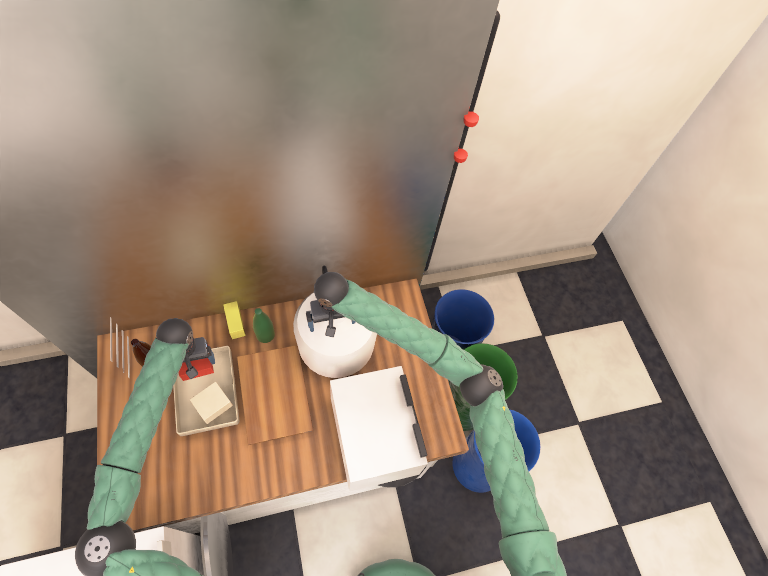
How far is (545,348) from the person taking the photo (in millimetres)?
2968

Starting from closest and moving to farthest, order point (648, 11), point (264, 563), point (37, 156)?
point (37, 156) < point (648, 11) < point (264, 563)

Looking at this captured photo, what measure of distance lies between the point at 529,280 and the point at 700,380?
3.330ft

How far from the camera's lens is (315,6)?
41.02 inches

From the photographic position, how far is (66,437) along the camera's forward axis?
8.423 feet

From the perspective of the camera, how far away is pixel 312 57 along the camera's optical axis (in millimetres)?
1142

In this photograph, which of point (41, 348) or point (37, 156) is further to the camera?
point (41, 348)

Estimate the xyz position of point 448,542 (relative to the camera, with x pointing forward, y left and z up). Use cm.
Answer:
(247.3, -29.7, -117.3)

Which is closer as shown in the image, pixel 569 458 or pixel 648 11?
pixel 648 11

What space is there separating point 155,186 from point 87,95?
1.003ft

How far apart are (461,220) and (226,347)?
51.96 inches

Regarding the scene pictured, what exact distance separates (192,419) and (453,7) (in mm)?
1483

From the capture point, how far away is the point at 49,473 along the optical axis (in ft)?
8.162

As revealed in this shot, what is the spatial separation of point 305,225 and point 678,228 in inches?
80.40

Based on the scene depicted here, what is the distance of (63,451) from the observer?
2.541 m

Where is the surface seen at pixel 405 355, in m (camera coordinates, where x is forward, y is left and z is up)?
(1.996, -0.080, -0.251)

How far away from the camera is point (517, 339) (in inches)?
117.37

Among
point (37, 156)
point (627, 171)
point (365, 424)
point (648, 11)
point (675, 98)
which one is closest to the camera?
point (37, 156)

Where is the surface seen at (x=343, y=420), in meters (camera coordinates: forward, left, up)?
(1.667, 0.126, -0.412)

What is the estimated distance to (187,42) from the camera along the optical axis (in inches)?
41.12

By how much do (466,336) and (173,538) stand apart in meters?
1.708

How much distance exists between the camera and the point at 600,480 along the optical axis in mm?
2654

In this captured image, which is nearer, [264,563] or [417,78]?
[417,78]
